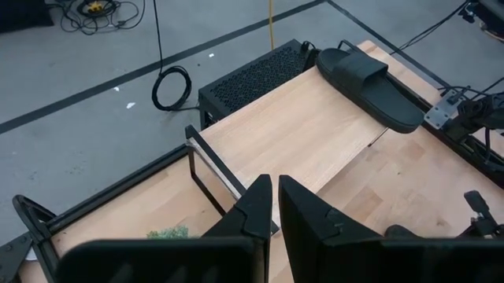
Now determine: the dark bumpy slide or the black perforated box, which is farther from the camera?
black perforated box
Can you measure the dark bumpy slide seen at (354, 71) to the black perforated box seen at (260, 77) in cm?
67.0
